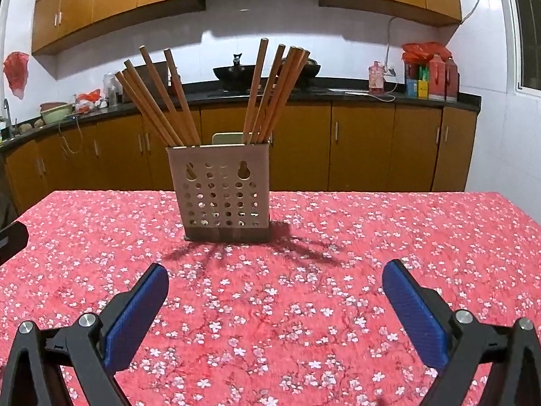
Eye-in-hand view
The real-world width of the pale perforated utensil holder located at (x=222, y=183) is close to 12.5 cm.
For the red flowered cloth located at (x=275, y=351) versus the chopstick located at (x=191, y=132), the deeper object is the chopstick.
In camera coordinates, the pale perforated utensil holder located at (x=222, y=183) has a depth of 32.1 cm.
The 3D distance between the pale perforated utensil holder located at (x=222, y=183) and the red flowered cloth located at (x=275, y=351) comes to 20.7 cm.
